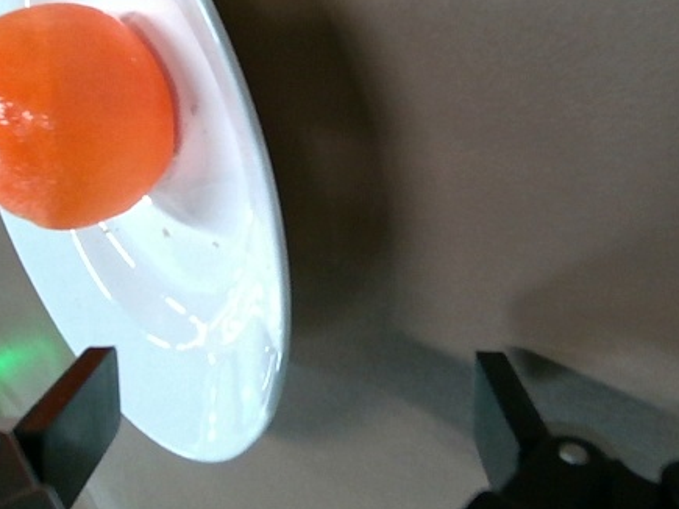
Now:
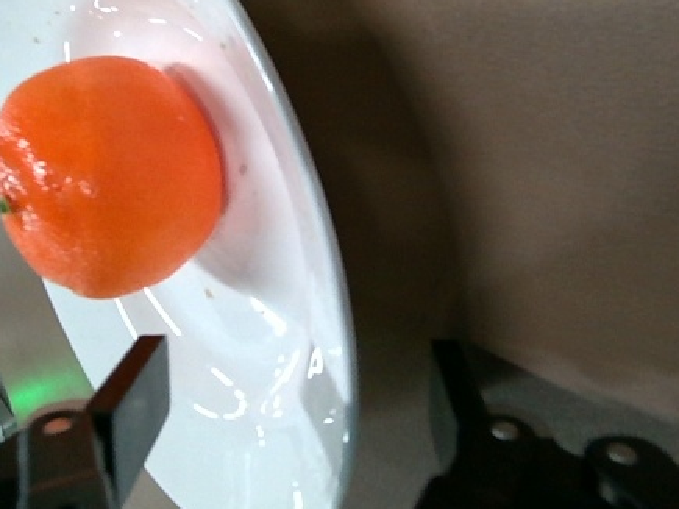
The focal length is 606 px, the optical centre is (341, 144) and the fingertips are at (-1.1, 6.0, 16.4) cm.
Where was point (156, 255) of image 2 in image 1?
[113, 186]
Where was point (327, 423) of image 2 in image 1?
[266, 351]
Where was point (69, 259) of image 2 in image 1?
[29, 189]
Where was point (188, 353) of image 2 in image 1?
[144, 285]
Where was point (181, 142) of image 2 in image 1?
[134, 82]
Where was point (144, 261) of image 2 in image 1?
[101, 191]
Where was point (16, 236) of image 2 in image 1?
out of view
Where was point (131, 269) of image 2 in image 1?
[89, 198]
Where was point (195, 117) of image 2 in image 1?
[148, 60]
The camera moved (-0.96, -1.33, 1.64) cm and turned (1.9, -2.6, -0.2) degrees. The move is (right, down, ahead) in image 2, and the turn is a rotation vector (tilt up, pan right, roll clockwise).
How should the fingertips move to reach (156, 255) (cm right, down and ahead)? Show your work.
In image 1: (113, 186)
Lens distortion: small
Without the rotation = (113, 186) rotated by (-1.9, 2.6, 0.2) degrees = (143, 205)
Disparity in y = 205 - 255 = -50 px
Pixels from centre = 205 - 144 = 61 px
Depth = (focal length * move down - pixels from centre * move ahead) / disparity = (606 * (-1.33) - 61 * 1.64) / (-50) = (-805.98 - 100.04) / (-50) = -906.02 / (-50) = 18.1 cm
Right of the camera = (x - centre x) * depth / focal length = (156 - 341) * 18.1 / 606 = -5.5 cm
Down from the camera = (y - centre y) * depth / focal length = (255 - 144) * 18.1 / 606 = 3.3 cm
From the fingertips = (right, down, depth) - fingertips = (-5.5, 3.3, 18.1) - (-1.1, 6.0, 16.4) = (-4.4, -2.7, 1.7) cm
Would closing now pinch that exact spot? no
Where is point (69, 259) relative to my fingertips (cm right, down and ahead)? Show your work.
In image 1: (29, 189)
Lens distortion: small
Without the rotation = (29, 189) rotated by (-1.9, 2.6, 0.2) degrees = (62, 207)
Disparity in y = 207 - 259 = -52 px
Pixels from centre = 207 - 144 = 63 px
Depth = (focal length * move down - pixels from centre * move ahead) / disparity = (606 * (-1.33) - 63 * 1.64) / (-52) = (-805.98 - 103.32) / (-52) = -909.3 / (-52) = 17.5 cm
Right of the camera = (x - centre x) * depth / focal length = (69 - 341) * 17.5 / 606 = -7.9 cm
Down from the camera = (y - centre y) * depth / focal length = (259 - 144) * 17.5 / 606 = 3.3 cm
From the fingertips = (right, down, depth) - fingertips = (-7.9, 3.3, 17.5) - (-1.1, 6.0, 16.4) = (-6.8, -2.7, 1.1) cm
Would closing now pinch that exact spot? no
